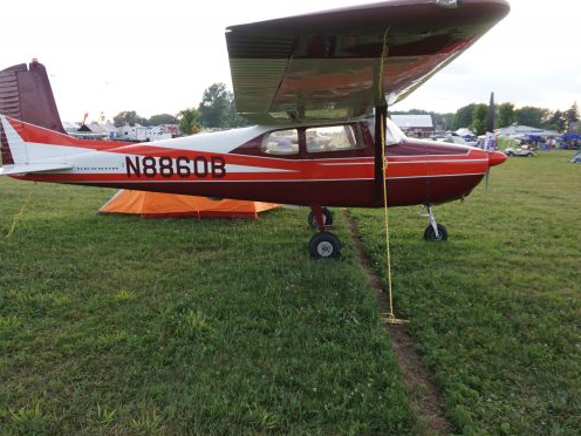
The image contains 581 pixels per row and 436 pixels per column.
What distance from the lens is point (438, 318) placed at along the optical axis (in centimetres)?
394

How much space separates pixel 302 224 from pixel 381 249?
1951 mm

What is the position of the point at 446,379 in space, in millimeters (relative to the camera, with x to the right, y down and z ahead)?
(1156, 1189, 3005)

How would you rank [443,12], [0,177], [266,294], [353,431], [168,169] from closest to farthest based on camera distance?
[353,431], [443,12], [266,294], [168,169], [0,177]

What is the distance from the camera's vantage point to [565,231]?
24.2 feet

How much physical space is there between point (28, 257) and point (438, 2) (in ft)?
19.2

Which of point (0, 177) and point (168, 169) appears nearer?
point (168, 169)

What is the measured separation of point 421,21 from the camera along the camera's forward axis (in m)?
3.05

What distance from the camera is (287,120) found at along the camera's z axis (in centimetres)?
599

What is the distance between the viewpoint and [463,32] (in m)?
3.27

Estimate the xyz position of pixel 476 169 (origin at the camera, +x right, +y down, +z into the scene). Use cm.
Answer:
(266, -70, 576)

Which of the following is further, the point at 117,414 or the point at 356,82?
the point at 356,82

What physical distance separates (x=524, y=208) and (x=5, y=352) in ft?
33.8

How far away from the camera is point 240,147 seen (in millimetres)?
5910

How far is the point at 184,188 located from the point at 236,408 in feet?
13.0

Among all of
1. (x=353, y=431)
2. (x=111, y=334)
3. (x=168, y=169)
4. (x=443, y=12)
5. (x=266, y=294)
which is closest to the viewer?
(x=353, y=431)

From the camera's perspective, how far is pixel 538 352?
3.35 metres

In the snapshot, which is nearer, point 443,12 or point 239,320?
point 443,12

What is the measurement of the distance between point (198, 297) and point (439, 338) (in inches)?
96.0

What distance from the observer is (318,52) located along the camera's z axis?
11.6ft

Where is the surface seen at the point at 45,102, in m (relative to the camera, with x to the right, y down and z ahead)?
(-3.86, -1.82, 6.23)

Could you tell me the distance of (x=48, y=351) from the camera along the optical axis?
3330 mm

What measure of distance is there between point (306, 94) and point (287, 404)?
11.7 ft
